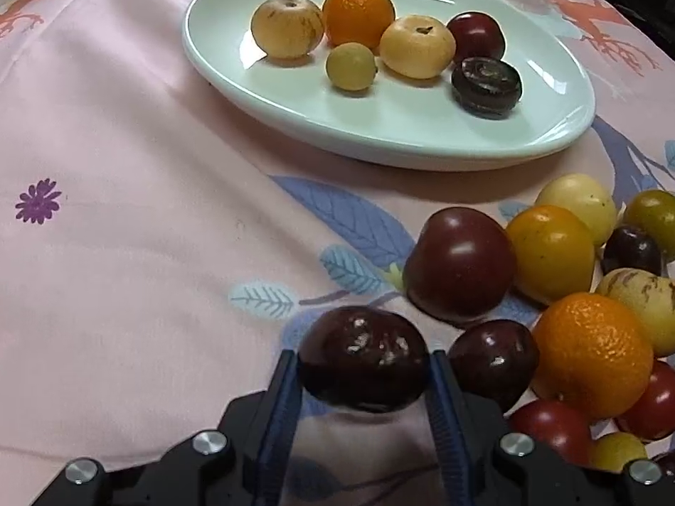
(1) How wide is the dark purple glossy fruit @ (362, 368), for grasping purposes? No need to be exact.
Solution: Approx. 3cm.
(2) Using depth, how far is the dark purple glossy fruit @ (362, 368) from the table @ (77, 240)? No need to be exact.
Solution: Approx. 13cm.
